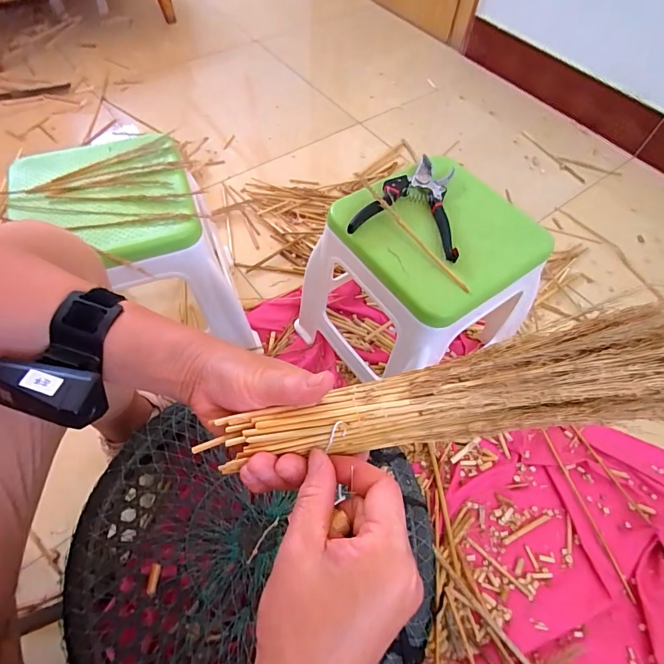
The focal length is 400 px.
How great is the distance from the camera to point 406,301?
1.660 feet

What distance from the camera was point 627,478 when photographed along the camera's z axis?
0.699m

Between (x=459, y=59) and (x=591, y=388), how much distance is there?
156.0cm

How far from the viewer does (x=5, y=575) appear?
364 millimetres

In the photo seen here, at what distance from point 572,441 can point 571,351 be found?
0.608m

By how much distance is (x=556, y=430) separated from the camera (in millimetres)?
730

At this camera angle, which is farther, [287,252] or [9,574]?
[287,252]

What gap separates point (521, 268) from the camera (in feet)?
1.685

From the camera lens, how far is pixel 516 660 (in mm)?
551

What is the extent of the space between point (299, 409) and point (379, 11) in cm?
195.3

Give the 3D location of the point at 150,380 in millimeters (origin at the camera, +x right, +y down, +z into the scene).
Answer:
(-130, 34, 286)

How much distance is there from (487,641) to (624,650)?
0.661ft

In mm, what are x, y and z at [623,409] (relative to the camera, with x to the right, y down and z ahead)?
(158, 42, 218)

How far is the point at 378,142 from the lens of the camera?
1.184 meters

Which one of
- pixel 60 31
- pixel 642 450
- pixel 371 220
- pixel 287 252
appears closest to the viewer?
pixel 371 220

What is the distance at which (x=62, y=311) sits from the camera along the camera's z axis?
0.269 metres

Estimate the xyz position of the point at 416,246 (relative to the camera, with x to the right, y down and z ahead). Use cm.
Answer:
(10.9, -11.0, 51.6)

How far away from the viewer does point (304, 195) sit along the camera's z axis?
1.037 m

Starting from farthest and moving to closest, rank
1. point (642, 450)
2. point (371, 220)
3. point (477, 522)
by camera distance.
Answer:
point (642, 450), point (477, 522), point (371, 220)

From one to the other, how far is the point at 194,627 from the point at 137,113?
136.2 centimetres

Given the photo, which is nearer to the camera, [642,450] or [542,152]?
[642,450]

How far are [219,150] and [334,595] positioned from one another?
1153 millimetres

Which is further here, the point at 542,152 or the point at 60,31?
the point at 60,31
